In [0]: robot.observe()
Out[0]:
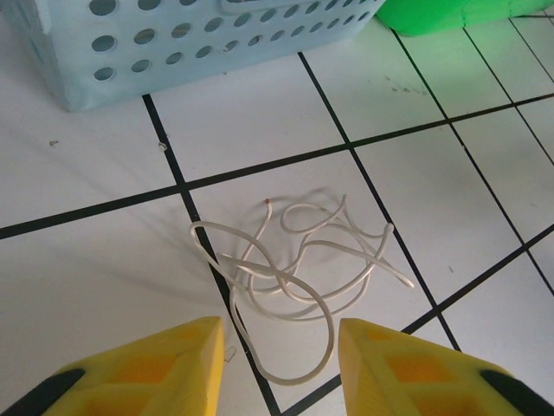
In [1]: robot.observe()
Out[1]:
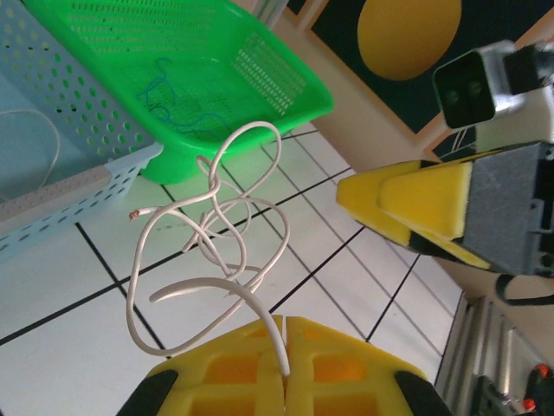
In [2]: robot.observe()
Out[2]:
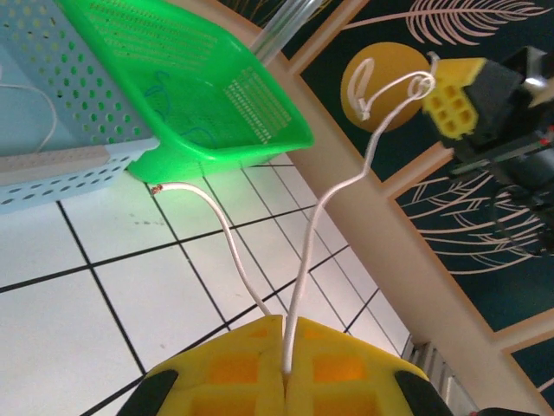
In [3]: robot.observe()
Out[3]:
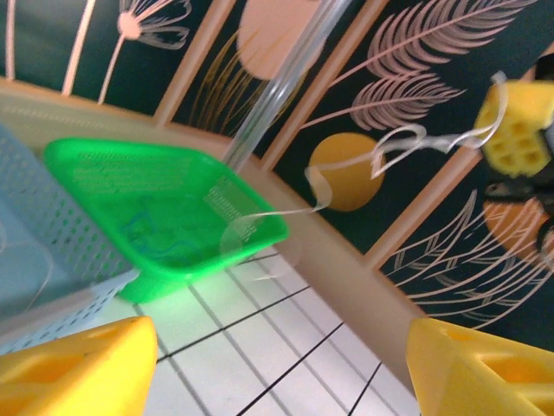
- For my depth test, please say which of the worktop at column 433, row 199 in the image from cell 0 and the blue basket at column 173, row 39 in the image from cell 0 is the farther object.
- the worktop
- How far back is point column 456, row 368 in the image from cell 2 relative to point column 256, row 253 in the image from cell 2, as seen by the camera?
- 21.6 cm
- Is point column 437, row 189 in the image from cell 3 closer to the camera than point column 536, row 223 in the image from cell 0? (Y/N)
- N
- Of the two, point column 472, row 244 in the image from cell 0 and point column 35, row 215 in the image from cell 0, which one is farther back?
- point column 472, row 244 in the image from cell 0
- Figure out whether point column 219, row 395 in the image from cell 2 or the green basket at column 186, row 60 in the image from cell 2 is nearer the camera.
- point column 219, row 395 in the image from cell 2
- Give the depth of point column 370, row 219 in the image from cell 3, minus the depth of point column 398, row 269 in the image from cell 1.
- 20.5 cm
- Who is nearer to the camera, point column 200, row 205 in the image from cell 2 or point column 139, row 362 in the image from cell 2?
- point column 139, row 362 in the image from cell 2
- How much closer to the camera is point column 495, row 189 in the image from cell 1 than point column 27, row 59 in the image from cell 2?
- 19.6 cm
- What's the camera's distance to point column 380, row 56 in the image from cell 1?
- 64.4 cm
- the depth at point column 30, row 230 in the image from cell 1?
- 24.1 cm
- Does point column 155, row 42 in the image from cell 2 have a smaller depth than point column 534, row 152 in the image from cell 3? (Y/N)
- N
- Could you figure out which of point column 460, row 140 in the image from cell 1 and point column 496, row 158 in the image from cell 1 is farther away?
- point column 460, row 140 in the image from cell 1
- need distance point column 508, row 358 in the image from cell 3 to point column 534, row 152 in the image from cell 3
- 21.0 cm
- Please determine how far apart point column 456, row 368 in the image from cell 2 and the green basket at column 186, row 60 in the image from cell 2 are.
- 76.5 cm
